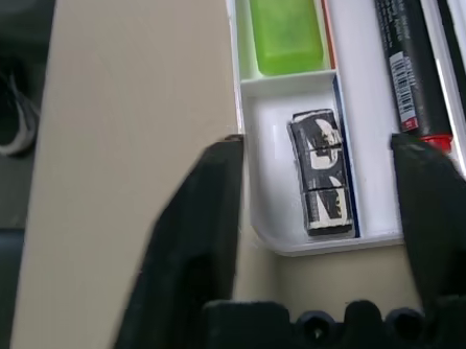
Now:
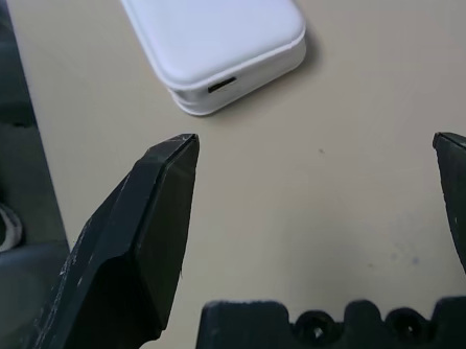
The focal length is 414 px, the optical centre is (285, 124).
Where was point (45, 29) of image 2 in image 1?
[100, 9]
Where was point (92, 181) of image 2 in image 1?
[81, 289]
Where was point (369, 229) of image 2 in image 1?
out of view
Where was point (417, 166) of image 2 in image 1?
out of view
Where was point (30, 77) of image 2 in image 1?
[54, 77]
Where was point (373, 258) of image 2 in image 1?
out of view
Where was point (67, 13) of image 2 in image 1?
out of view
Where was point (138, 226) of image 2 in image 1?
on the gripper
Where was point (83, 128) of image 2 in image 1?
[98, 193]
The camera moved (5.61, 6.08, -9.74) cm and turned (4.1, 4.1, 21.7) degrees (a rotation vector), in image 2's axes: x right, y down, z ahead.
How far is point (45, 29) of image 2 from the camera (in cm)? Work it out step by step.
Same point in image 1: (100, 9)
Lens distortion: small
Without the rotation = (100, 9) rotated by (-4.1, -4.1, -21.7) degrees = (41, 120)
Shift in y = 120 − 29 = 91 px
Pixels from centre = 120 − 124 = -4 px
Depth = (focal length × move down − pixels from centre × move ahead) / shift = (414 × 6.08 − (-4) × (-9.74)) / 91 = (2517.12 − 38.96) / 91 = 2478.16 / 91 = 27.2 cm
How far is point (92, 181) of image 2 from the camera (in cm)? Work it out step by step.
Same point in image 1: (81, 289)
Lens distortion: small
Without the rotation = (81, 289) rotated by (-4.1, -4.1, -21.7) degrees = (123, 405)
Shift in y = 405 − 181 = 224 px
Pixels from centre = 405 − 124 = 281 px
Depth = (focal length × move down − pixels from centre × move ahead) / shift = (414 × 6.08 − 281 × (-9.74)) / 224 = (2517.12 − (-2736.94)) / 224 = 5254.06 / 224 = 23.5 cm
